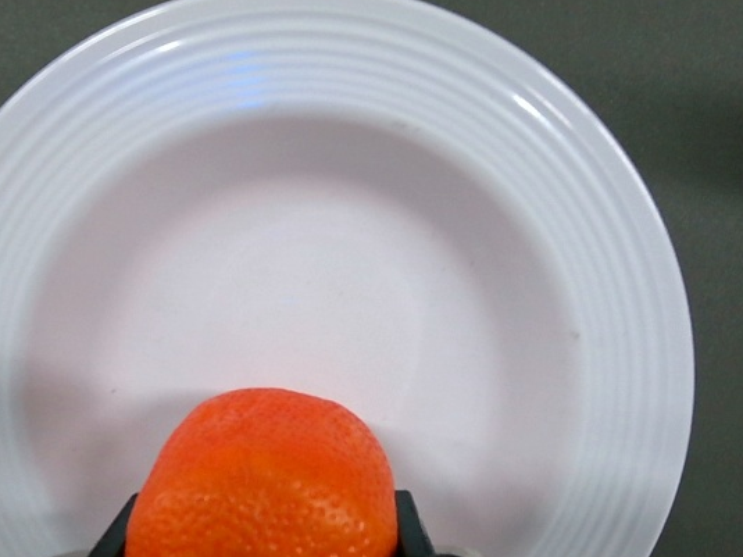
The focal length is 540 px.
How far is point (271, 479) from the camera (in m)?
0.11
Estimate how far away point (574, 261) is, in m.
0.15
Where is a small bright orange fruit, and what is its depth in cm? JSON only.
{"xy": [263, 543], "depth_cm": 10.6}
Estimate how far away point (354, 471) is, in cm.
11.8
